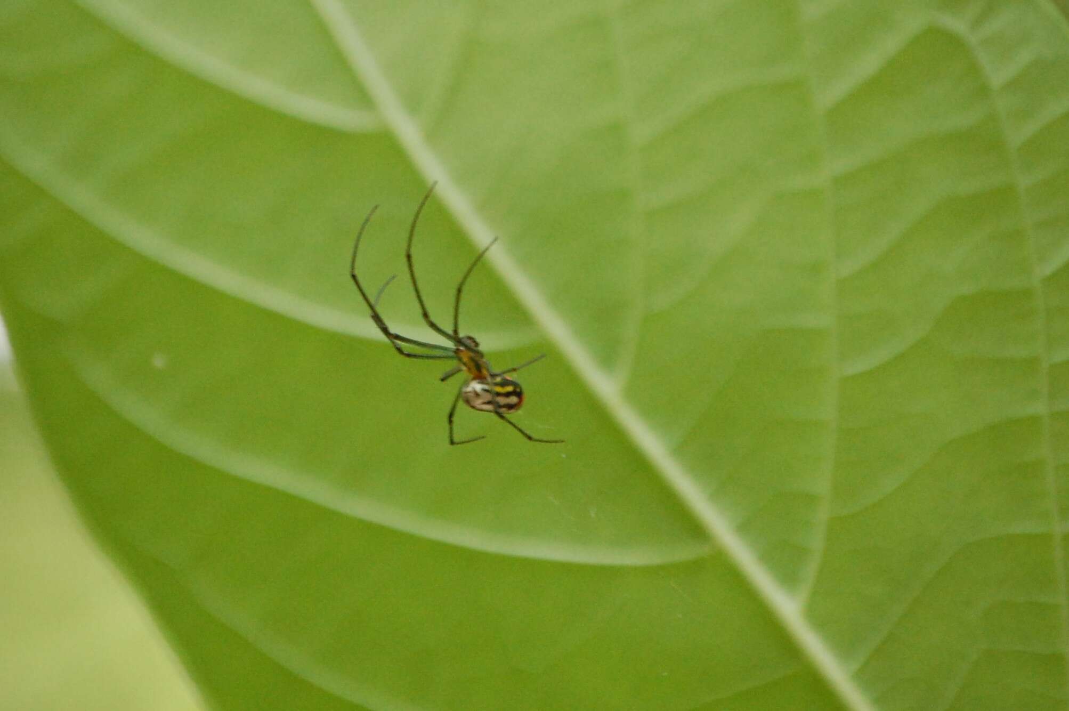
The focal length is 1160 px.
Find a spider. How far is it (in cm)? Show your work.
Position in the image: (462, 347)
Edges: (364, 219), (543, 442)
Size in the image = √((543 − 364)² + (442 − 219)²) = 286 px
Actual size ≈ 2.1 cm
Distance = focal length × actual size / size in the image = 1160 × 2.1 / 286 = 8.5 cm
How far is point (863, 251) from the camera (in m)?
0.07
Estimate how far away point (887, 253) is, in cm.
7.3
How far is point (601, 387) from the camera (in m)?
0.07
